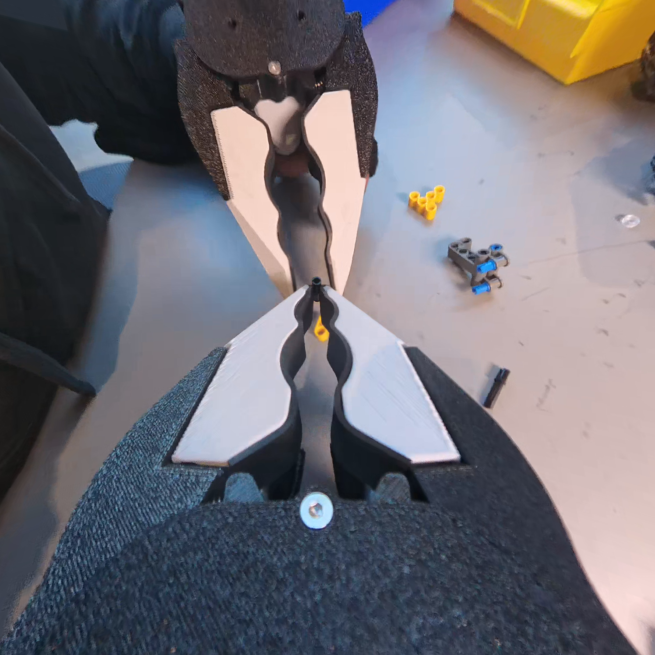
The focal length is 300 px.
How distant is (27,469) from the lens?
0.577ft

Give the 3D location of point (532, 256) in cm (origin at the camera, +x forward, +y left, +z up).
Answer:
(19.1, -13.0, 4.6)

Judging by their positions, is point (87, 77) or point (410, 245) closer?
point (410, 245)

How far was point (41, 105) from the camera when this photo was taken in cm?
26.1

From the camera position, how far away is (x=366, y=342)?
9.9 cm

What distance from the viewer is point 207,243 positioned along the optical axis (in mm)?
233

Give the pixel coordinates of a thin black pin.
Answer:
[315,286]

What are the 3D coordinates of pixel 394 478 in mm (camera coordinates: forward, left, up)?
(61, -13, -30)

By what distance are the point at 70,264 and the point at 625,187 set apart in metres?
0.38

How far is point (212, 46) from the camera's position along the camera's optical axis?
5.06 inches

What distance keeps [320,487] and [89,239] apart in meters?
0.25

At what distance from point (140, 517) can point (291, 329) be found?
6.3cm

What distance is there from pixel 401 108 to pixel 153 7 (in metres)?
0.21

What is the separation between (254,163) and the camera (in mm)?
143

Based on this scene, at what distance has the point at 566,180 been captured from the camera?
212 millimetres

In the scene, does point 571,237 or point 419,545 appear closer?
point 419,545

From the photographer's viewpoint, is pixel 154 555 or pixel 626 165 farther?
pixel 626 165

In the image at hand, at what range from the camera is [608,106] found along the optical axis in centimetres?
23.5
